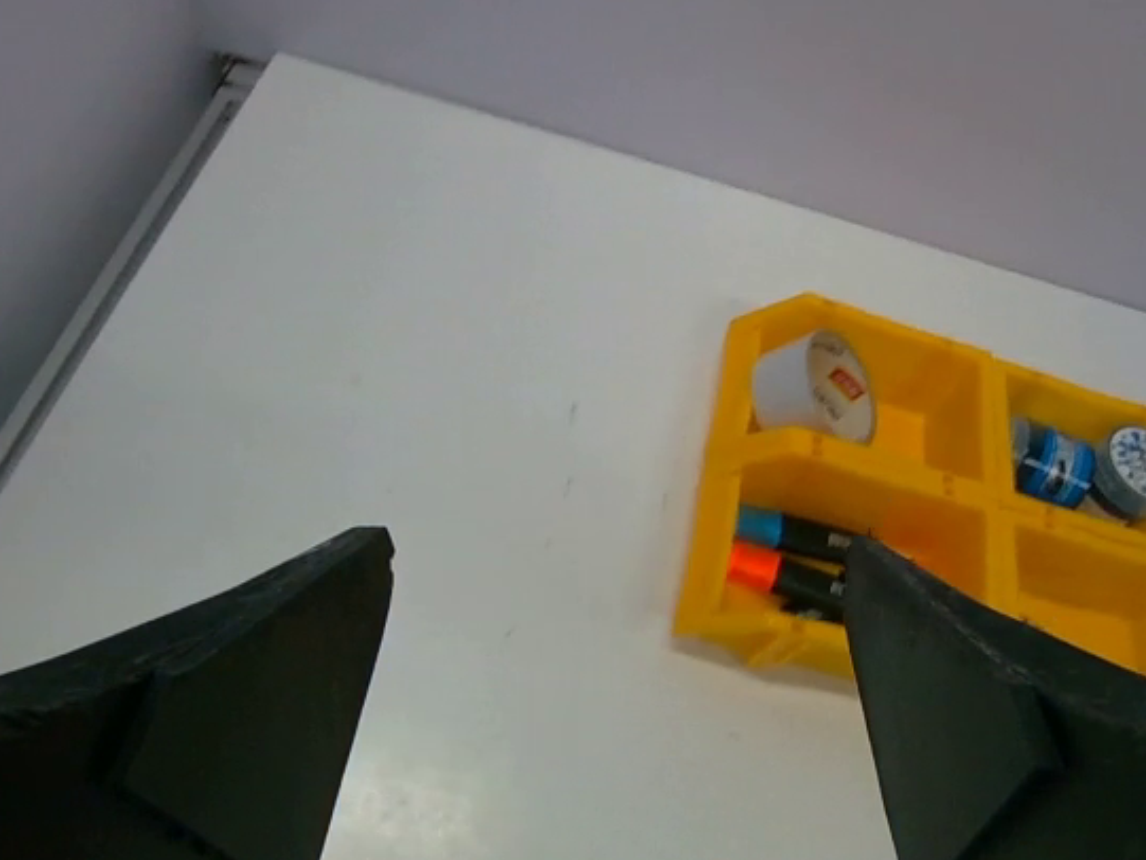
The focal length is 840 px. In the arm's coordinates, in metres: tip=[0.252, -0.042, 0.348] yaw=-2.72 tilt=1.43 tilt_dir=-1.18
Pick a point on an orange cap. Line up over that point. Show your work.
Orange cap: pixel (753, 566)
Where the gripper would land: (476, 819)
Error right in the image ≈ 0.150 m
Error up in the image ≈ 0.150 m
Image right, in the arm's axes = (cos(yaw), sin(yaw)) = (cos(-2.72), sin(-2.72)) = (-0.912, -0.409)
Image up, in the arm's axes = (-sin(yaw), cos(yaw)) = (0.409, -0.912)
Move = error right × image right + error up × image up = 0.150 × (-0.912, -0.409) + 0.150 × (0.409, -0.912) = (-0.075, -0.198) m
Target = tip + move = (0.252, -0.042) + (-0.075, -0.198) = (0.177, -0.240) m
Distance to move = √((-0.075)² + (-0.198)²) = 0.212 m
Lined up before moving (within 0.02 m)? 0.212 ≥ 0.02, so no
